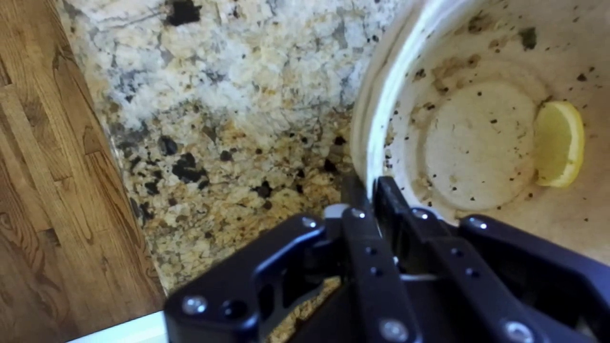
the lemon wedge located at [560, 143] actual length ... 2.1 inches
